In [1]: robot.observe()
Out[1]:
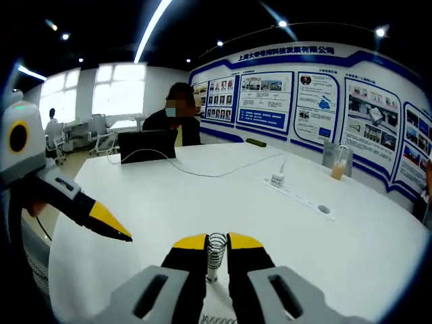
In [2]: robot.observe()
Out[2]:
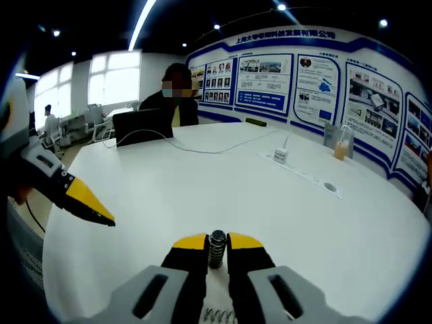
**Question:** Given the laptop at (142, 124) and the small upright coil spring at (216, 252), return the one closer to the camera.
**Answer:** the small upright coil spring

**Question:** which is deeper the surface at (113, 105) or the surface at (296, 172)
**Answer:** the surface at (113, 105)

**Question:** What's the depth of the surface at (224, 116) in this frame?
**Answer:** roughly 3.09 metres

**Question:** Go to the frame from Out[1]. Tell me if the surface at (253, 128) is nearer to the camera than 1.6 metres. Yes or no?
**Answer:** no

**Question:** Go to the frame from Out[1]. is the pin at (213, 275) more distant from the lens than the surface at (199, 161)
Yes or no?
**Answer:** no

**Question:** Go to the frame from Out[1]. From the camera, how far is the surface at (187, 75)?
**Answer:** roughly 4.19 metres

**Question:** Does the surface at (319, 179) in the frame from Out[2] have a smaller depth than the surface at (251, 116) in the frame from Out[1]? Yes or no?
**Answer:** yes

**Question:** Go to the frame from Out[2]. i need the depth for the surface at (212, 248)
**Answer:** roughly 0.11 metres

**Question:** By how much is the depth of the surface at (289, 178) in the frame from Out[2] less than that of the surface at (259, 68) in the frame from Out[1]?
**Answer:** 1.81 metres

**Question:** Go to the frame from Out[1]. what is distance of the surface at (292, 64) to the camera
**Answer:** roughly 1.60 metres

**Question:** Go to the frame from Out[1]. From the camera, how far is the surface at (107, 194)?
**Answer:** roughly 0.26 metres

